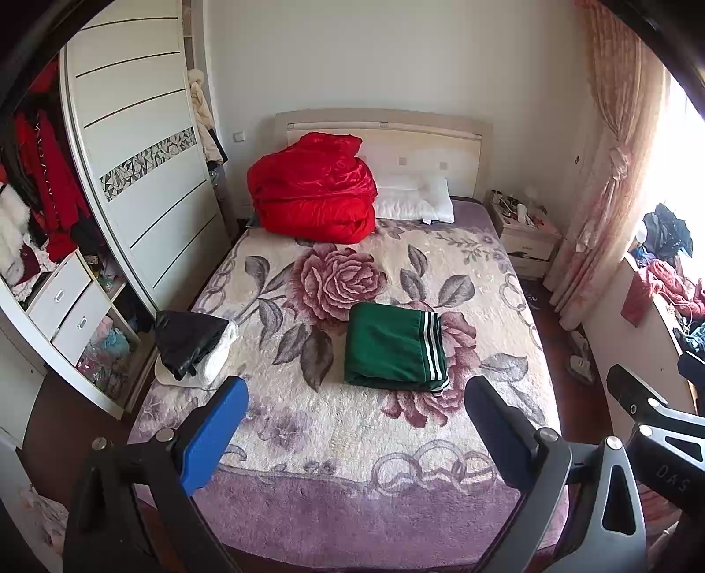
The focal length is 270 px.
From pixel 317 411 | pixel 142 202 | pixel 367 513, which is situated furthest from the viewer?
pixel 142 202

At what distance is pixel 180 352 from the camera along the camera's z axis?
27.16 inches

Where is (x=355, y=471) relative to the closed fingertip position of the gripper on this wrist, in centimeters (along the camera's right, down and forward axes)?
(-0.1, 41.4, 46.6)

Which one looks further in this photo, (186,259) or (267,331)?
(186,259)

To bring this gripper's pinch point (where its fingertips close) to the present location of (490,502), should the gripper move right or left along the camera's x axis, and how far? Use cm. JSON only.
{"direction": "right", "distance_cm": 37.5}

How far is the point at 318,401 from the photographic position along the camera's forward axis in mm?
731

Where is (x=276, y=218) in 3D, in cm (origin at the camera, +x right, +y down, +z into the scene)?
(-41.0, -40.8, 129.9)

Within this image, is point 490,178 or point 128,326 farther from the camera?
point 490,178

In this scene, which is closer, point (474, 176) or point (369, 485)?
point (369, 485)

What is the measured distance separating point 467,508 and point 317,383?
0.581m

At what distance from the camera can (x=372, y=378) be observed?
2.498ft

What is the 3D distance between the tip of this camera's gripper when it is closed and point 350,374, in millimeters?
663

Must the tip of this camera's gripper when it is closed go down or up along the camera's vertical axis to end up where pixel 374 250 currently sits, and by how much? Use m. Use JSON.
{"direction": "up", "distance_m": 0.251}

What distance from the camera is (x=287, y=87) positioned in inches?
54.52

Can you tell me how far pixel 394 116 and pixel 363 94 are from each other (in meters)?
0.255

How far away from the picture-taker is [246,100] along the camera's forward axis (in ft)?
4.777

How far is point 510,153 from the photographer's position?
1533 millimetres

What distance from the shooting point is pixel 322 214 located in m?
1.237

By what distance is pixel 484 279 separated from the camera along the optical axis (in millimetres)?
1077

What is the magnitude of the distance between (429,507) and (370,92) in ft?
6.796

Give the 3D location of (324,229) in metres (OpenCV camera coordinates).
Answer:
(-0.147, -0.321, 1.228)

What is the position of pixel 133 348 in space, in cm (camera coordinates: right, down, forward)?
(-148.5, 33.5, 132.2)

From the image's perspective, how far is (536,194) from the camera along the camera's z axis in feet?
5.613

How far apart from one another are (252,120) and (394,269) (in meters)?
1.599

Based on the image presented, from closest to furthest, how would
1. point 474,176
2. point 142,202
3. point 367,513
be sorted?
point 367,513
point 142,202
point 474,176

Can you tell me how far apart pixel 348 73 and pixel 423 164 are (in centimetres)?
82.6

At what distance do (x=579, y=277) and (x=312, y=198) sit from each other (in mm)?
1930
